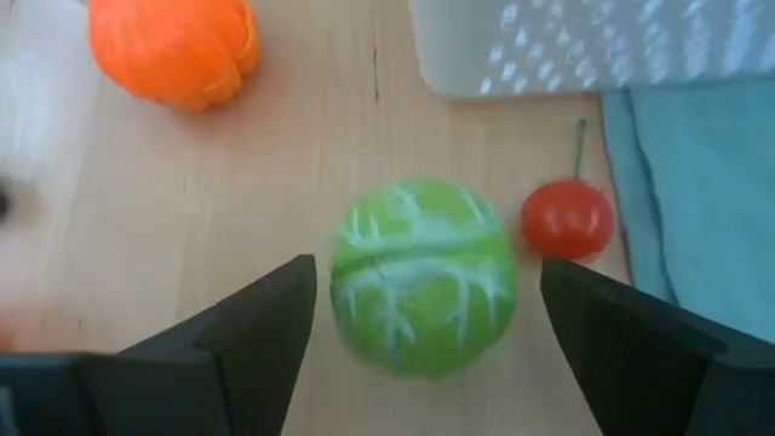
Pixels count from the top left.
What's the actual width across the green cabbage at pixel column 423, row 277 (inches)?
1.8 in.
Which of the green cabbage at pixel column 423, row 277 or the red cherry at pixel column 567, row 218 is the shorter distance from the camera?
The green cabbage.
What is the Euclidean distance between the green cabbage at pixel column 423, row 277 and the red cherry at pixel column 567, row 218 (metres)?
0.051 m.
